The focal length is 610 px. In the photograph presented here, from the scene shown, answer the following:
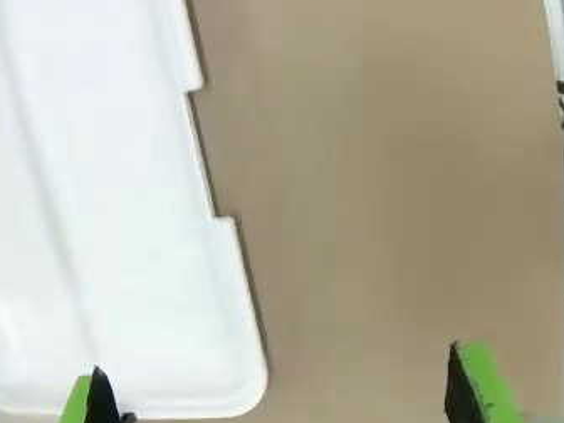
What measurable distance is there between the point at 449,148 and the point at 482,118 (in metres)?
0.034

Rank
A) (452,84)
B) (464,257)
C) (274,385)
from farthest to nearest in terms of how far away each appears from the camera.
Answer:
1. (274,385)
2. (464,257)
3. (452,84)

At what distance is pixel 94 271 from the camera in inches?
19.62

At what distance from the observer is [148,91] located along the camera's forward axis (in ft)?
1.442

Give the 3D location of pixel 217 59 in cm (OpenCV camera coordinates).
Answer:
(-4.6, -11.1, 43.4)

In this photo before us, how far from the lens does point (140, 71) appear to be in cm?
43.5

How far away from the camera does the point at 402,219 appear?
0.458 m

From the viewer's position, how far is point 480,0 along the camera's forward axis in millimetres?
400

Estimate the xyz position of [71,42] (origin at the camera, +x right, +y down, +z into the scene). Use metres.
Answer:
(-0.159, -0.129, 0.433)

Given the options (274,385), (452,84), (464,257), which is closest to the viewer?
(452,84)

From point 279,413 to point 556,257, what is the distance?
0.274m

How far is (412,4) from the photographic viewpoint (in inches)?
16.02

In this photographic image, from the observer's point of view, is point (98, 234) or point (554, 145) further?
point (98, 234)

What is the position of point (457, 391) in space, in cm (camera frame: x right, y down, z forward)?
(4.0, 4.0, 13.0)

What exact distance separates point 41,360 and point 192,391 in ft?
0.498

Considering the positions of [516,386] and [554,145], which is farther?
[516,386]

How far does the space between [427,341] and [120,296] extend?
0.261m

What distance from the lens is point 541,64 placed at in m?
0.408

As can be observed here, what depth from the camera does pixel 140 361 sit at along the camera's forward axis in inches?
20.47

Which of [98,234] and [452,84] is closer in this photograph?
[452,84]

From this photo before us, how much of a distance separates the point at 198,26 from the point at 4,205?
232 millimetres

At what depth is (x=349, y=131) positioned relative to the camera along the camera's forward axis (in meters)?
0.442

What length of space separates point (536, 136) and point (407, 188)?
4.18 inches
